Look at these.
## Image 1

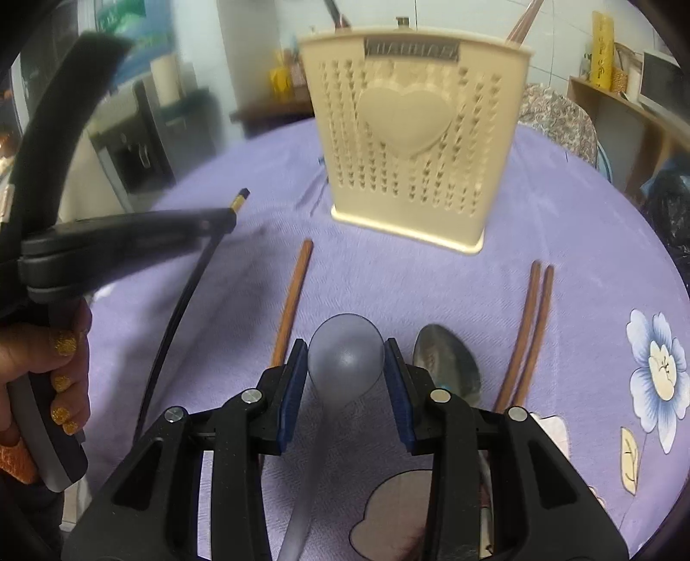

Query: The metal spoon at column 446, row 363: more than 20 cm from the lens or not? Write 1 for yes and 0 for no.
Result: 0
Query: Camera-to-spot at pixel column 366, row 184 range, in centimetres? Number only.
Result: 18.8
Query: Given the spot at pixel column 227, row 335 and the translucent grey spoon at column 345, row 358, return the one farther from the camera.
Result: spot at pixel column 227, row 335
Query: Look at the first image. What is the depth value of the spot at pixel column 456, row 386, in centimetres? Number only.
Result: 11.7
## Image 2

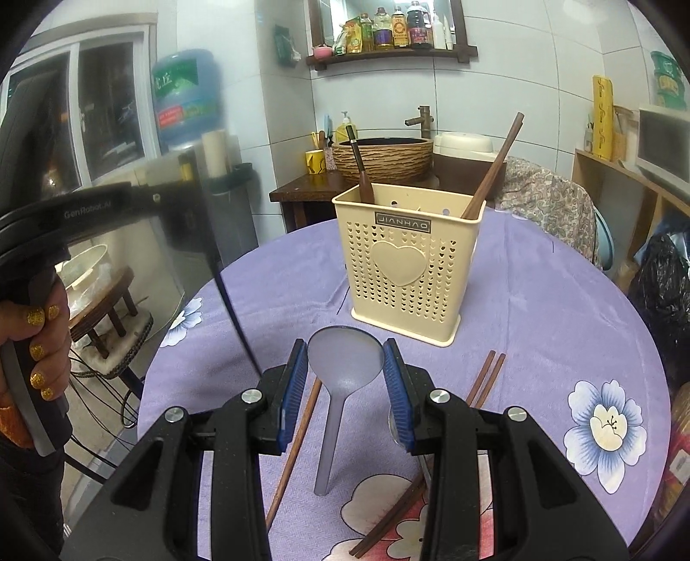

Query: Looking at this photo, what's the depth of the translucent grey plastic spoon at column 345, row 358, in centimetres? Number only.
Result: 12.5
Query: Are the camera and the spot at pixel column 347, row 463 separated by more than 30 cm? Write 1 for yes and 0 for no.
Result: 0
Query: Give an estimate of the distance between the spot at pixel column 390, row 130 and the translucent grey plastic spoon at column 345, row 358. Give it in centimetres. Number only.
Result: 120.9
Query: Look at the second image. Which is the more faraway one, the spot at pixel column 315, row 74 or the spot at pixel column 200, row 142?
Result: spot at pixel column 315, row 74
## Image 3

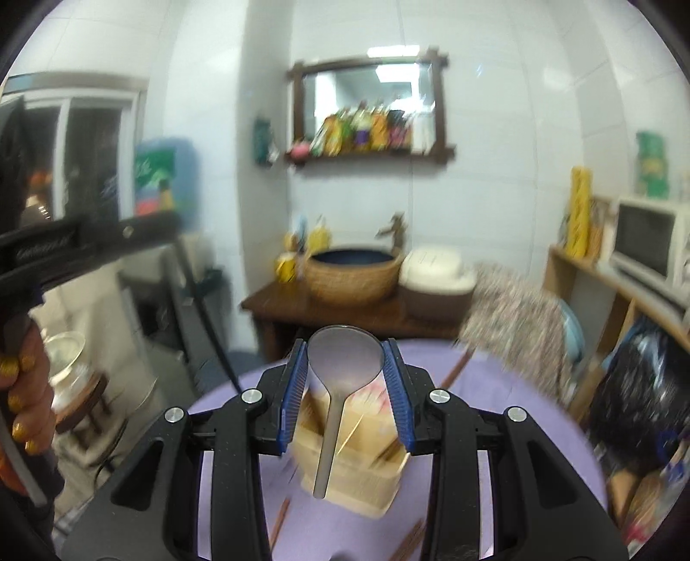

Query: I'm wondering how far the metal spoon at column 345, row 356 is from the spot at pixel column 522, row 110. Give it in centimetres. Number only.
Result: 131.8
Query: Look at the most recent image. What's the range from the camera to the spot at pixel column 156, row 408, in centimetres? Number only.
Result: 95.6
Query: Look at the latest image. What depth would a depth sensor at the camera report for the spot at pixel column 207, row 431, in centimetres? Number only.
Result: 6.3
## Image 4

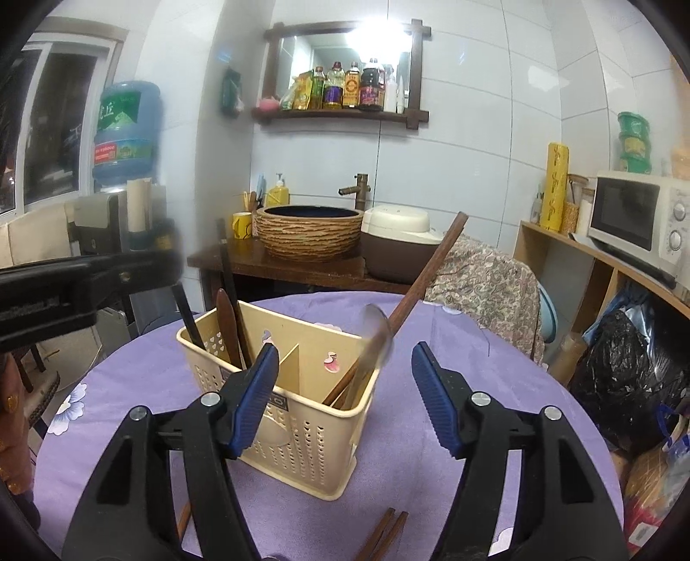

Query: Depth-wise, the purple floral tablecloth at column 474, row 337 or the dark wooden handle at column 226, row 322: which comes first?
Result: dark wooden handle
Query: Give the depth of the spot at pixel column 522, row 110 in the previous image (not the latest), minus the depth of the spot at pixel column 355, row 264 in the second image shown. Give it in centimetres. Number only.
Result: 52.4
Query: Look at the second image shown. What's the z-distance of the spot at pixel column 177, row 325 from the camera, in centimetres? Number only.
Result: 34.4
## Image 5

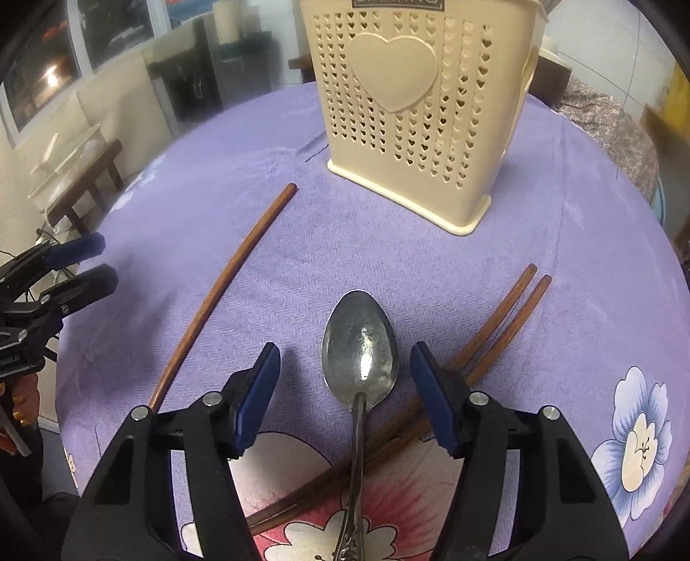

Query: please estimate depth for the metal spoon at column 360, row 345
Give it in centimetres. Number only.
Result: 11.6
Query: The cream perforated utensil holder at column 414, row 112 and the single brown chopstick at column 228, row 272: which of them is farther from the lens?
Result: single brown chopstick
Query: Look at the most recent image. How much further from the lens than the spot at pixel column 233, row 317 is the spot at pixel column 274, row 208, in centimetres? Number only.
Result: 4.0
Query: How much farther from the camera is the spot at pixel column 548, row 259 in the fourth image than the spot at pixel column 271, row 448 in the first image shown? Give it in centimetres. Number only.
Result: 92.5
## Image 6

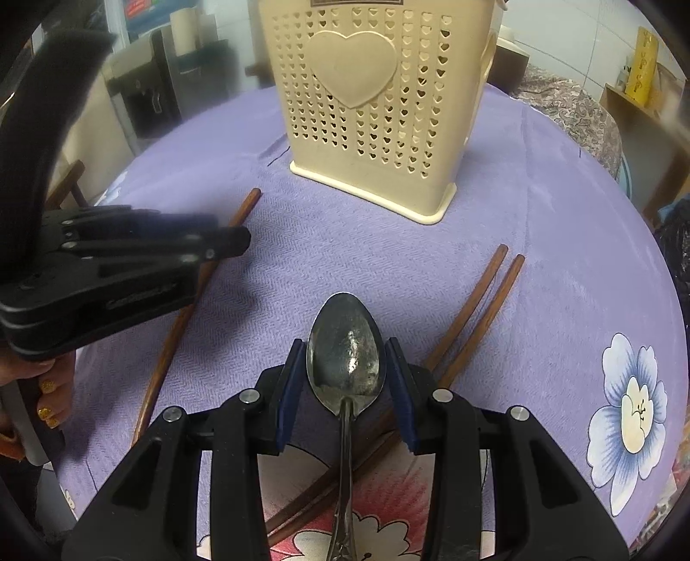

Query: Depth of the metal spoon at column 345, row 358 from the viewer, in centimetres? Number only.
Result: 11.0
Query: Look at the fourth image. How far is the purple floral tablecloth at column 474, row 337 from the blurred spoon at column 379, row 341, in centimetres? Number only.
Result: 36.4
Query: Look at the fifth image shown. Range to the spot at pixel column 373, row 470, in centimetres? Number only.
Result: 9.7
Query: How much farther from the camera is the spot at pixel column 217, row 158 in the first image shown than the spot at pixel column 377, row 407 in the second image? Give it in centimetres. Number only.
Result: 14.3
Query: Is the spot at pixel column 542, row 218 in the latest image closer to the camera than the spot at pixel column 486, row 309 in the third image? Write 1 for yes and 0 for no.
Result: 1
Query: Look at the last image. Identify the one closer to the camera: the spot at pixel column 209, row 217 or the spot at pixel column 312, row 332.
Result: spot at pixel column 312, row 332
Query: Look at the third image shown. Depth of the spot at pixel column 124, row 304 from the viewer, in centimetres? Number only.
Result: 85.0
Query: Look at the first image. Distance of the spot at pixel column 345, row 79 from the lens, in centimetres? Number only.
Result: 12.7
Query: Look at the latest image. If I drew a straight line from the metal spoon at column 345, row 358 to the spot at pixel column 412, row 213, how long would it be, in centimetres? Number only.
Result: 11.0
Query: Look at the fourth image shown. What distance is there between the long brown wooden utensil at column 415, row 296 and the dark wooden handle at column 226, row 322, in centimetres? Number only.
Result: 14.7
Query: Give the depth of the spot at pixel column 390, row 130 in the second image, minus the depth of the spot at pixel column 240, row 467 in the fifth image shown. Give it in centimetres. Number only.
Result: 97.6
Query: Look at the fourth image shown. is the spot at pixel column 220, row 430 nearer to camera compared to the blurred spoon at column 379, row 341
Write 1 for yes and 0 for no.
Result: 1
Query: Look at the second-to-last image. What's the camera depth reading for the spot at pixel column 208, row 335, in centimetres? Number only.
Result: 13.8
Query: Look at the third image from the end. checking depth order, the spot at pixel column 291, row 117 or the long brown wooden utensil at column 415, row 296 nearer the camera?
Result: long brown wooden utensil at column 415, row 296
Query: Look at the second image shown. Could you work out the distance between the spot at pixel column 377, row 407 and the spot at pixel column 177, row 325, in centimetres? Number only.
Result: 31.3
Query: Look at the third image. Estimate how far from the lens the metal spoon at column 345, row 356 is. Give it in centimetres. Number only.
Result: 12.3
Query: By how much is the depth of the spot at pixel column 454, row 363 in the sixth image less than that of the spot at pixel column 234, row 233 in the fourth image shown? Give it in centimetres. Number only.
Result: 94.9
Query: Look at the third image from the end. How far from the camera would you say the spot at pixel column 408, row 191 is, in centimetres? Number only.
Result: 106.1
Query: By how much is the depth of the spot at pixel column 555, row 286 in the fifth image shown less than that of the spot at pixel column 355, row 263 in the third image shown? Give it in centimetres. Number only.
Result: 99.2
